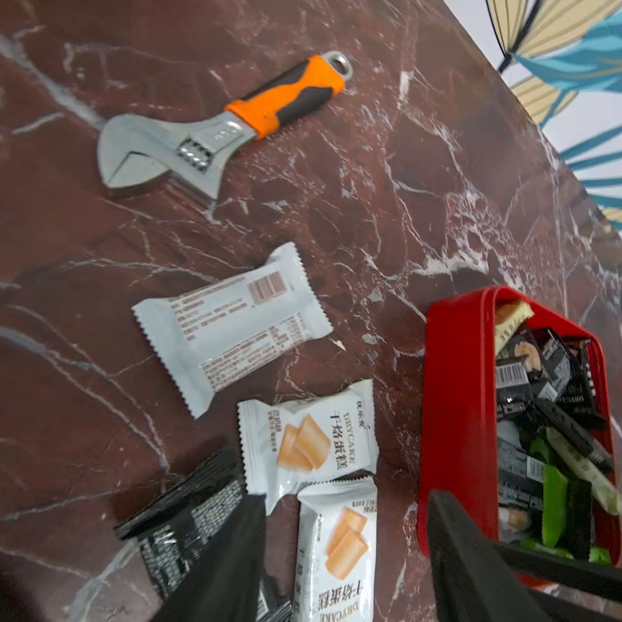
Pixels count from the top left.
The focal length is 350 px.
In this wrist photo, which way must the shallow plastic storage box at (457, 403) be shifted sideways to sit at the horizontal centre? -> Left.
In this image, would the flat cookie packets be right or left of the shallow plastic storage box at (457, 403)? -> Left.
